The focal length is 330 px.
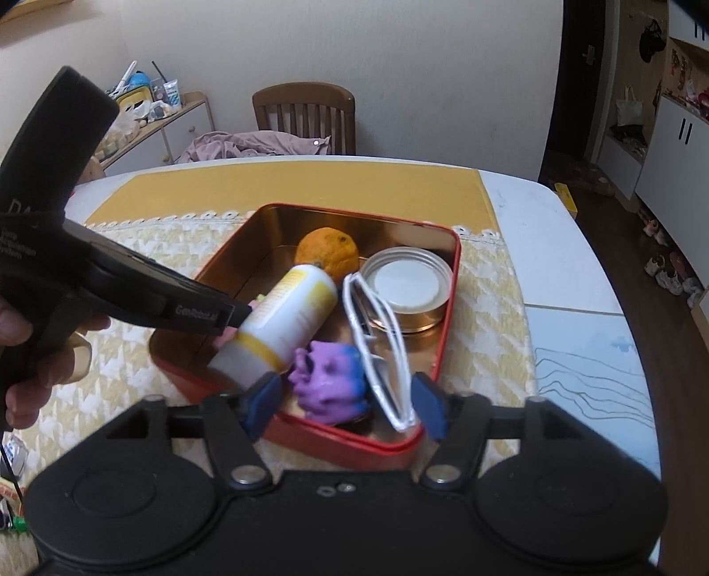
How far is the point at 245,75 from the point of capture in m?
0.96

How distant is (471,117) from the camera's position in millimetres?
973

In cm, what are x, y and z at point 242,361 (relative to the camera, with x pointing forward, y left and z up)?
(19.6, 6.6, -3.6)

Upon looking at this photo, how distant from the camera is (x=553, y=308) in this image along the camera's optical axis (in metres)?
0.28

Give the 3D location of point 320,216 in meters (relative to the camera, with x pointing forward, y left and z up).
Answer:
(0.290, 0.025, 0.078)

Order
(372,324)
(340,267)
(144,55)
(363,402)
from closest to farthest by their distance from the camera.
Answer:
(363,402)
(372,324)
(340,267)
(144,55)

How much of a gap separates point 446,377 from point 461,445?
0.18 meters

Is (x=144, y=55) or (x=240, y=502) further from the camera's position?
(x=144, y=55)

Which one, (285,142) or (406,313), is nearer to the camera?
(406,313)

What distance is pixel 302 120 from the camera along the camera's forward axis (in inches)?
41.34

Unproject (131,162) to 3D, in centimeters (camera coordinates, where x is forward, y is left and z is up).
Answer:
(74.1, 62.6, 40.5)

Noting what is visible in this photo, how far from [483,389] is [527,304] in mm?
108

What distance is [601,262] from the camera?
137.6 cm

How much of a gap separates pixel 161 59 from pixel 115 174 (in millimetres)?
667

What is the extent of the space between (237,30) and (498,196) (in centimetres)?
110.1

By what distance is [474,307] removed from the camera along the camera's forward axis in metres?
0.28

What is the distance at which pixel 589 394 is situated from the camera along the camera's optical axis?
0.695ft

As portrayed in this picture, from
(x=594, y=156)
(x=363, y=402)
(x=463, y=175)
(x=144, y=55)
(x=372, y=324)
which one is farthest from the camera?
(x=594, y=156)

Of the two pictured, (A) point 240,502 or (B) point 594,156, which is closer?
(A) point 240,502

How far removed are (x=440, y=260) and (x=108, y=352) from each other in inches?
13.08

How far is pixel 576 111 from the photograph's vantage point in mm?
1923

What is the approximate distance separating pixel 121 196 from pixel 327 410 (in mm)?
611

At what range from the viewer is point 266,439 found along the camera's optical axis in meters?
0.21
